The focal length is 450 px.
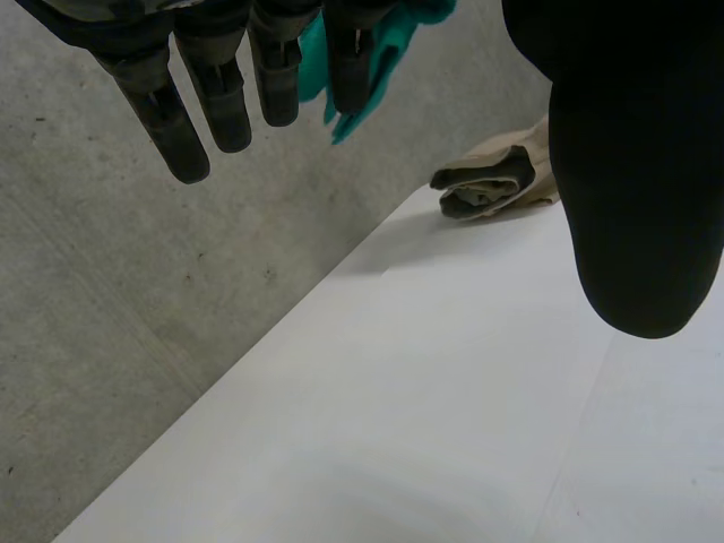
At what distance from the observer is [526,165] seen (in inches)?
21.94

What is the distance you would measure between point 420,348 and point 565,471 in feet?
0.672

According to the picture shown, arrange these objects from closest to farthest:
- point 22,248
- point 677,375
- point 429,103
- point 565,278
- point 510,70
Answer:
point 677,375 < point 565,278 < point 22,248 < point 429,103 < point 510,70

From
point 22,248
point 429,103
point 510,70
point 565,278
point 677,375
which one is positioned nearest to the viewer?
point 677,375

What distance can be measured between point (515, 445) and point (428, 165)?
32.79 inches

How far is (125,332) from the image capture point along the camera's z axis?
612 mm

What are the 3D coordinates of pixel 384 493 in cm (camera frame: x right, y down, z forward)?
(1.5, 16.1, 32.5)

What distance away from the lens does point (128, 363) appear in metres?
0.612

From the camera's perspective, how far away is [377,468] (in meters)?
0.350

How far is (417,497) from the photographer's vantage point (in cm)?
30.8

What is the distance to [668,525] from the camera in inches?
8.49

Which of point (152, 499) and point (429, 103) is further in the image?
point (429, 103)

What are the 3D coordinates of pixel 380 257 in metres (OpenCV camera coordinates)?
(0.029, -0.030, 0.749)

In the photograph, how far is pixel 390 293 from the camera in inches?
23.91

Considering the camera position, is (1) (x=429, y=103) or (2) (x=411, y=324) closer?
(2) (x=411, y=324)

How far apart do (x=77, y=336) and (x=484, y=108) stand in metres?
1.094

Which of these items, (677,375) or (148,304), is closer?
(677,375)

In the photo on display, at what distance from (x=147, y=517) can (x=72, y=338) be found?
25.3cm

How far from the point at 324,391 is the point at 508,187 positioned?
1.172ft

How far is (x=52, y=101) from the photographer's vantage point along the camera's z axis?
0.575 metres

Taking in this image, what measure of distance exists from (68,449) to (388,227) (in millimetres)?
613

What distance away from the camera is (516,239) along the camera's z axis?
0.546 meters

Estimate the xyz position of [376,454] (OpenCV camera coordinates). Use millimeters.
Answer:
(11, 147, 363)
